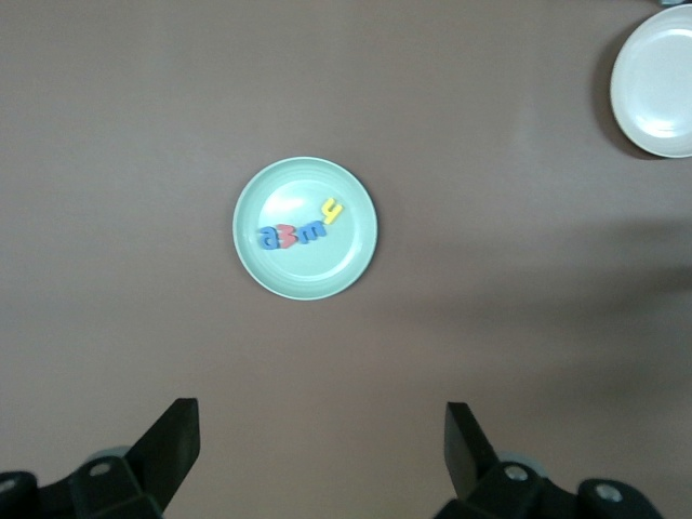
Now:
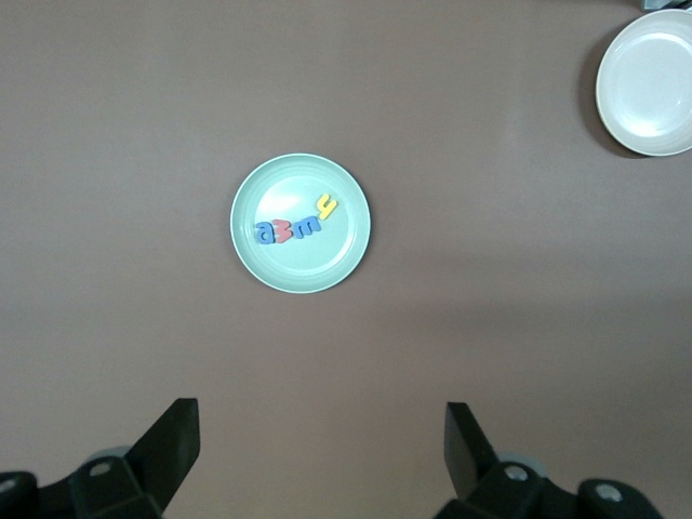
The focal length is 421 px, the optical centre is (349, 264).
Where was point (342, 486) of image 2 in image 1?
[348, 494]
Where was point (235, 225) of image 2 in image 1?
[238, 230]
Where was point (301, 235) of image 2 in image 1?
[305, 240]
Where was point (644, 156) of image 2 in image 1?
[661, 157]
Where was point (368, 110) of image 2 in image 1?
[374, 112]
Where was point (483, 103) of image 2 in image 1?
[493, 103]
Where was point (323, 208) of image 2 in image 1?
[328, 212]
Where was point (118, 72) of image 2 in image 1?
[118, 74]
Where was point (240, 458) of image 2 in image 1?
[244, 466]
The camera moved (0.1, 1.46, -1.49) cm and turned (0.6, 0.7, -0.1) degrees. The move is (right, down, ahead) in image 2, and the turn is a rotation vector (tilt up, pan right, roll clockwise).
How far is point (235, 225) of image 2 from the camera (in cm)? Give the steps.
Match in image 1: (238, 230)
Lens distortion: small
With the camera's turn undone = (238, 230) rotated by (-0.6, -0.7, 0.1) degrees = (233, 234)
Disparity in y = 234 - 225 = 9 px, too small to triangulate
Depth: about 59.9 cm
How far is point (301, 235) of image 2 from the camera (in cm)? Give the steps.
Match in image 1: (305, 240)
Lens distortion: small
With the camera's turn undone = (305, 240) rotated by (-0.6, -0.7, 0.1) degrees = (300, 244)
Disparity in y = 244 - 235 = 9 px, too small to triangulate
Depth: about 61.6 cm
